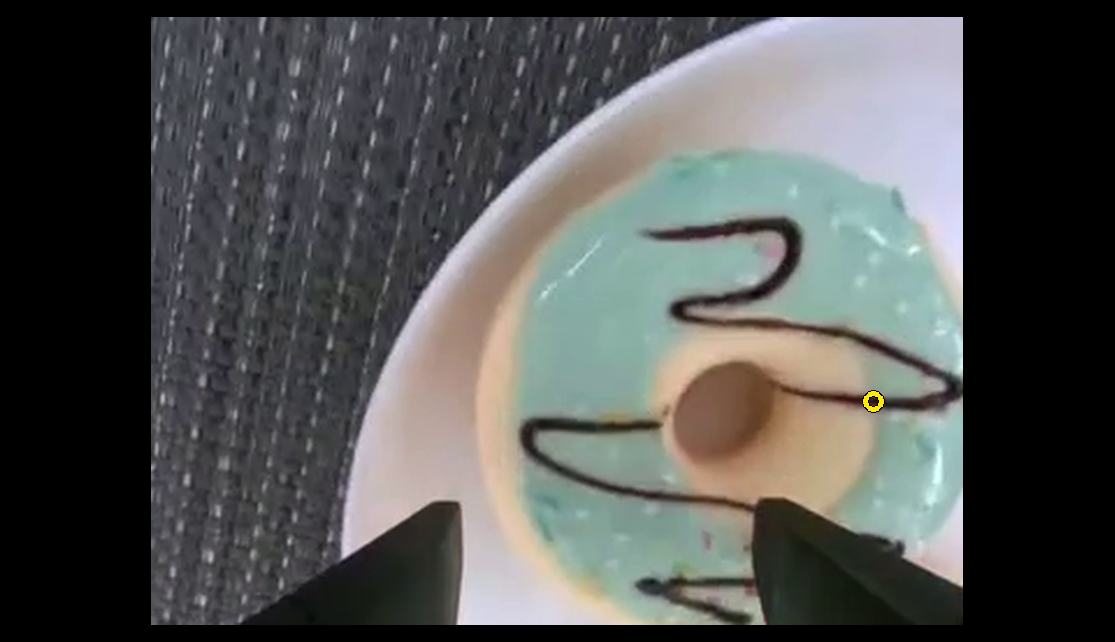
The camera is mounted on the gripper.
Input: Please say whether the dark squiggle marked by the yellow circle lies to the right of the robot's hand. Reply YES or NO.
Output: YES
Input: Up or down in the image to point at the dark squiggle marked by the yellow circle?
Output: Up
